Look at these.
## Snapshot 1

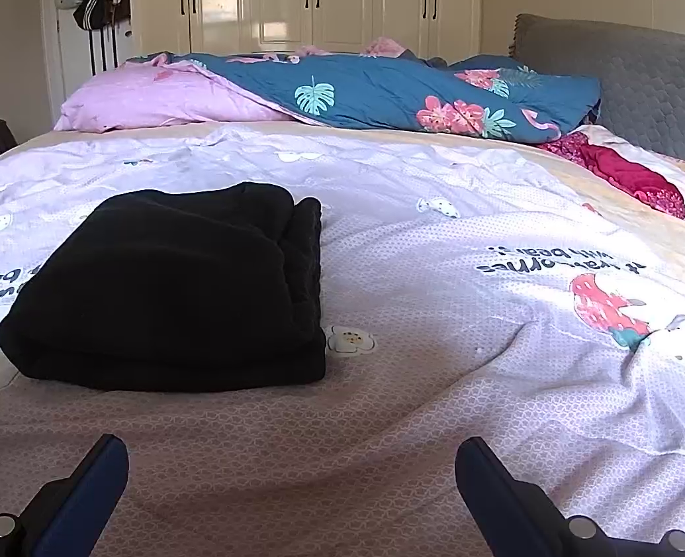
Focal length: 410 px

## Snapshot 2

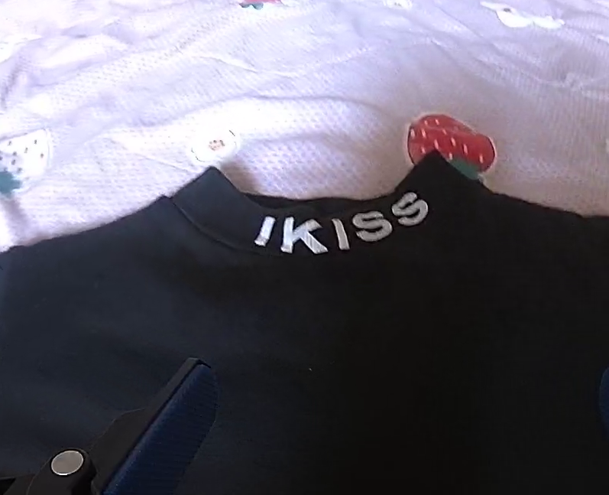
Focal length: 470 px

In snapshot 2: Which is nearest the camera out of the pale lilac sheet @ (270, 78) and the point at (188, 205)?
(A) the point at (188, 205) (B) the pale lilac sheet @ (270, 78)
(A) the point at (188, 205)

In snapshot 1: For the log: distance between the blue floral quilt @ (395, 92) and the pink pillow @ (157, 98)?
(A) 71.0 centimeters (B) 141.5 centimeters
(A) 71.0 centimeters

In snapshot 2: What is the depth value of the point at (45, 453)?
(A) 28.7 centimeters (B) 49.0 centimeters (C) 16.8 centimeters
(C) 16.8 centimeters

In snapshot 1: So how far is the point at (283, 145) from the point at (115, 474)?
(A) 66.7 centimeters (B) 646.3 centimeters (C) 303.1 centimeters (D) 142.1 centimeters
(A) 66.7 centimeters

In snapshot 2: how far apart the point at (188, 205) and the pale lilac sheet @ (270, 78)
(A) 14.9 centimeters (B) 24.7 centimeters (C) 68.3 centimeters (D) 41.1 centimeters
(A) 14.9 centimeters

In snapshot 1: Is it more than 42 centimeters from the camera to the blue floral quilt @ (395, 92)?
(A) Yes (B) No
(A) Yes

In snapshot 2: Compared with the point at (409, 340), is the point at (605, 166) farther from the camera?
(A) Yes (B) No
(A) Yes

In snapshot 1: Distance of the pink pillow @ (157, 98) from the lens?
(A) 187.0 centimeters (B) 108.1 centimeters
(B) 108.1 centimeters

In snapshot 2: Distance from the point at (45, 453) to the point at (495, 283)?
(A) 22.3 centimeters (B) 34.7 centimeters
(A) 22.3 centimeters

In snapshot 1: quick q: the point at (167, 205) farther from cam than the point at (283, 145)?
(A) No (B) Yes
(A) No

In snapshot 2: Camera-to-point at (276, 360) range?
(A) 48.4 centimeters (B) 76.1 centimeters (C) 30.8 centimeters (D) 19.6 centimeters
(D) 19.6 centimeters

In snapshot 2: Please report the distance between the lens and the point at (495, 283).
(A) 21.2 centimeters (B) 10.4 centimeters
(A) 21.2 centimeters

